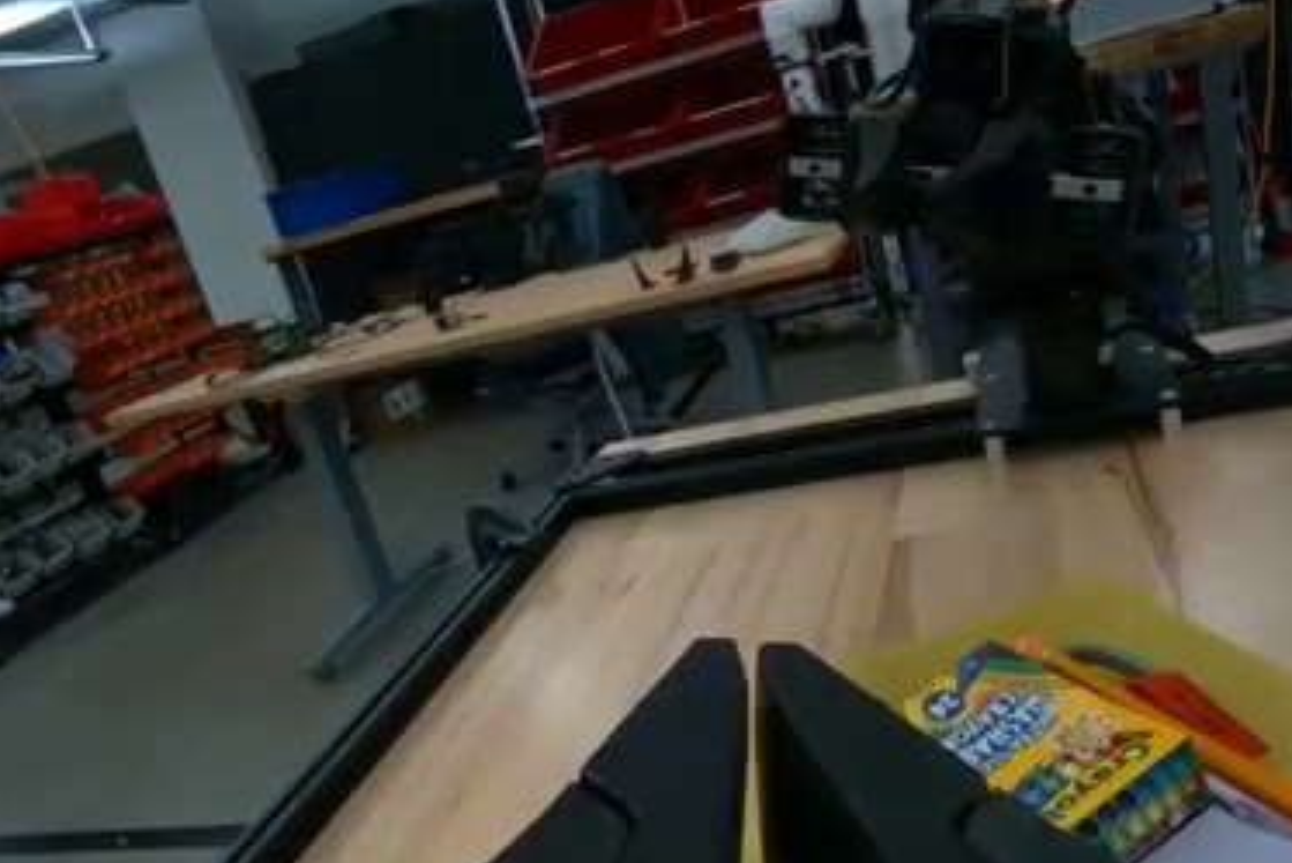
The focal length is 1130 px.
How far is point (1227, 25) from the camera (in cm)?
203.1
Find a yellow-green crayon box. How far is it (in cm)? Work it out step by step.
Location: (1089, 760)
Endpoints: (929, 684), (1190, 814)
Span in pixels = sqrt((1190 - 929)^2 + (814 - 684)^2) = 292 px
True span: about 9.8 cm
Depth = focal length * true span / span in pixels = 1130 * 9.8 / 292 = 37.9 cm
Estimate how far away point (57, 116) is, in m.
5.90
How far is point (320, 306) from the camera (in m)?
5.23
